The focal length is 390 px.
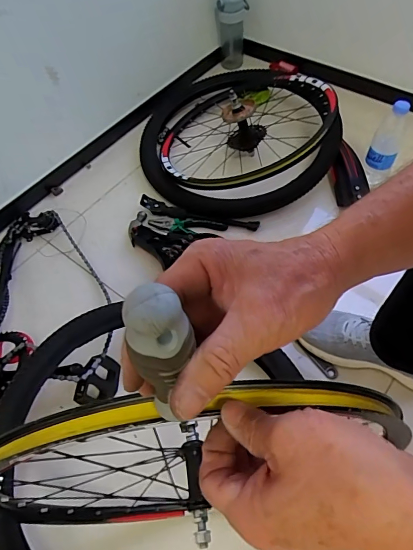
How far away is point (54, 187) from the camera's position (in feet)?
3.29

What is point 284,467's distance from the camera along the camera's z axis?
19.1cm

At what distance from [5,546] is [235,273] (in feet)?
1.82

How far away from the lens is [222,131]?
1.00 metres

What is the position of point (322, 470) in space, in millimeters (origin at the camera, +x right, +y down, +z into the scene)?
(54, 91, 179)

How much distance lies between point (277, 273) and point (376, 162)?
84.7 centimetres

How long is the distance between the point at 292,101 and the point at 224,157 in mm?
222

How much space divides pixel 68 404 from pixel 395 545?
0.69m

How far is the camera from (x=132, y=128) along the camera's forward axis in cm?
108.7

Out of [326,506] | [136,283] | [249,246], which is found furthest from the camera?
[136,283]

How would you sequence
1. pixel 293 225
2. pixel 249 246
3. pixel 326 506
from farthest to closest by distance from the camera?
pixel 293 225, pixel 249 246, pixel 326 506

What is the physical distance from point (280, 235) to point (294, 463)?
2.624 ft

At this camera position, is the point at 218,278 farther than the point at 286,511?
Yes

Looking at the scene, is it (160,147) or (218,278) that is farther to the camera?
(160,147)

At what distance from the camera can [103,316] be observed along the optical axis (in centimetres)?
67.2

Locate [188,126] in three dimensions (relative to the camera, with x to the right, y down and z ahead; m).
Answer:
(-0.052, -0.423, 1.098)

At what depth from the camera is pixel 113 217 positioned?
0.94 m

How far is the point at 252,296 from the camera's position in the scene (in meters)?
0.21

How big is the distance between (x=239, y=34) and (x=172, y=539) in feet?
4.47

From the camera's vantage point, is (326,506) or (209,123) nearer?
(326,506)

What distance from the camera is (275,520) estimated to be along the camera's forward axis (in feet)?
0.61

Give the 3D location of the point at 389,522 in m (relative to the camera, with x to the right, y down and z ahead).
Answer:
(0.077, 0.104, 0.162)

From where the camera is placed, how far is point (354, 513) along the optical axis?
166mm
